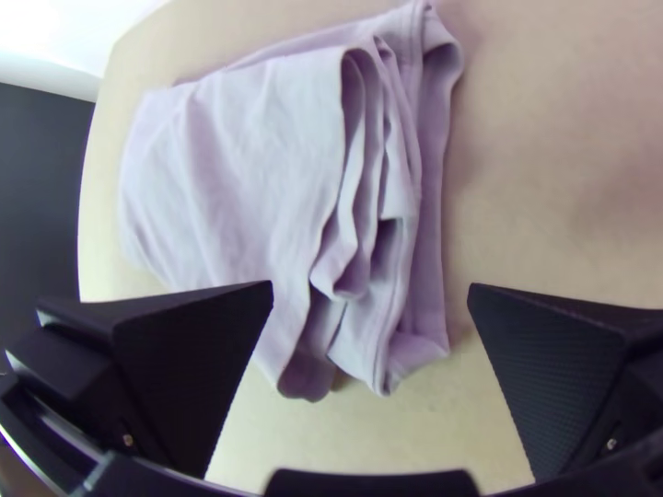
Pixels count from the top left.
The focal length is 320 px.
Operator: What is the true 3D distance from the point at <228, 305> to the point at <418, 295>?
Robot: ~4.2 inches.
Operator: Which one's further back, the point at <228, 305> or the point at <589, 293>?
Robot: The point at <589, 293>.
Operator: quick q: the point at <575, 354> under 4 inches from the cam? Return a boolean.
Robot: True
Operator: which of the point at <156, 237> and the point at <403, 255> does the camera see from farther away
Robot: The point at <156, 237>.
Operator: How far is the point at <283, 74> from me, looking through this camera?
Robot: ~5.7 inches.
Operator: What's the depth to the point at <418, 295>?
Robot: ~6.3 inches.
